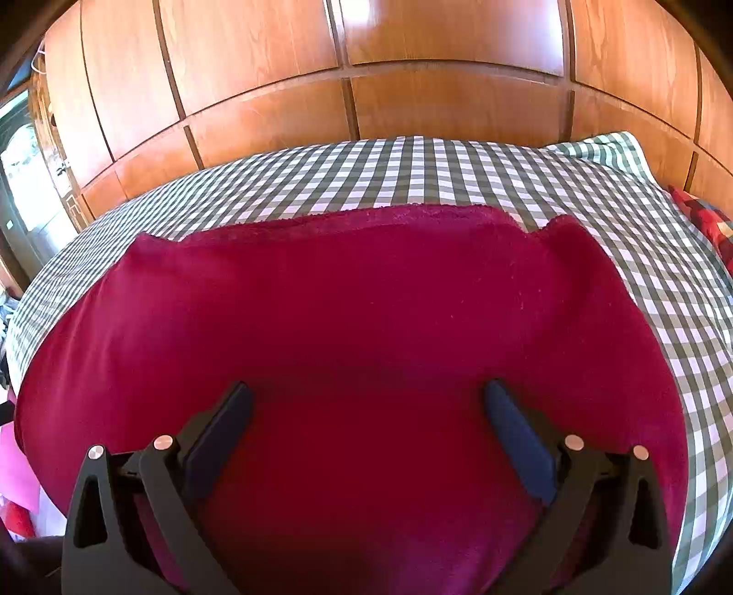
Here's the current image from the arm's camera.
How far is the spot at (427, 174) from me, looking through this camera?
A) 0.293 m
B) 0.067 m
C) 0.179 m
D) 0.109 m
A) 0.293 m
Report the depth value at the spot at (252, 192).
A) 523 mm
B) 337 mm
B) 337 mm
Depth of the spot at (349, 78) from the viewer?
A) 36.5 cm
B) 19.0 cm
A) 36.5 cm
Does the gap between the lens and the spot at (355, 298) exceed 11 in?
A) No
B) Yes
A) No
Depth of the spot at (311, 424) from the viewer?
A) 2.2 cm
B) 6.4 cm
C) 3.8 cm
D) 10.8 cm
D) 10.8 cm
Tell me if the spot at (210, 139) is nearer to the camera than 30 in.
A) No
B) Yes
B) Yes
